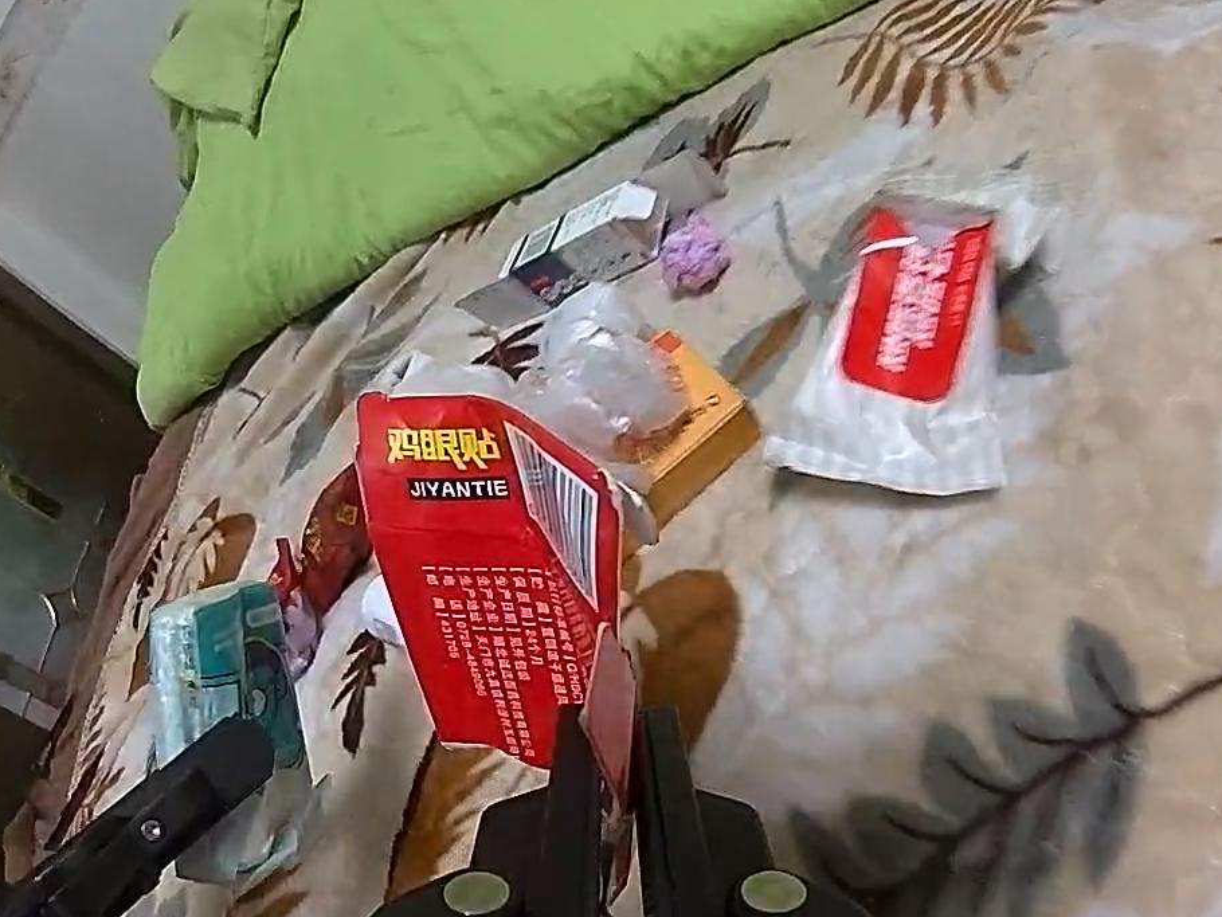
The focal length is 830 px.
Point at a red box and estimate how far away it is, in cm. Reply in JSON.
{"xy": [484, 582], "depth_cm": 13.8}
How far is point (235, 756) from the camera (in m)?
0.179
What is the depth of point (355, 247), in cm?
59.7
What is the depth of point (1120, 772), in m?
0.145
